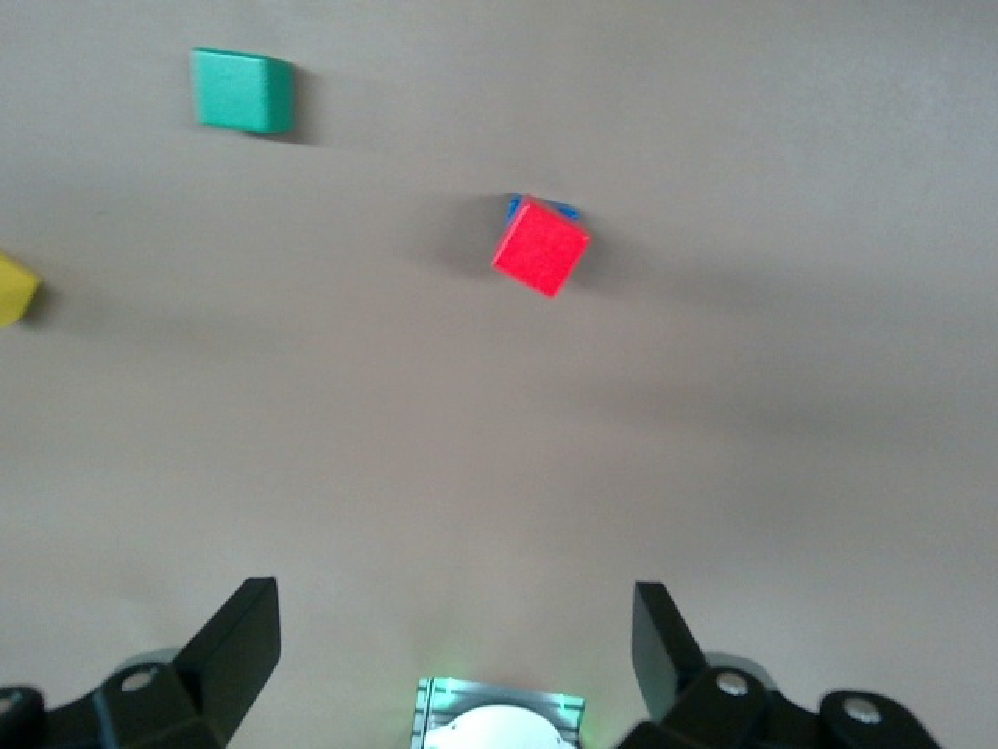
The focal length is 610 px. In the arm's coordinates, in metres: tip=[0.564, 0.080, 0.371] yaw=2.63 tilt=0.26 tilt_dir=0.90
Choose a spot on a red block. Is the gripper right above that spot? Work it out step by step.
Red block: pixel (541, 245)
Where the gripper would land: (503, 287)
Gap right in the picture ~ 0.029 m
Gap up in the picture ~ 0.050 m
Picture right, in the arm's axes = (cos(yaw), sin(yaw)) = (cos(2.63), sin(2.63)) = (-0.872, 0.490)
Picture up, in the arm's axes = (-sin(yaw), cos(yaw)) = (-0.490, -0.872)
Move = gap right * picture right + gap up * picture up = 0.029 * (-0.872, 0.490) + 0.050 * (-0.490, -0.872) = (-0.050, -0.029) m
New position = tip + move = (0.564, 0.080) + (-0.050, -0.029) = (0.514, 0.051) m
Distance to move = sqrt((-0.050)**2 + (-0.029)**2) = 0.058 m
Lined up (within 0.02 m)? 0.058 >= 0.02, so no
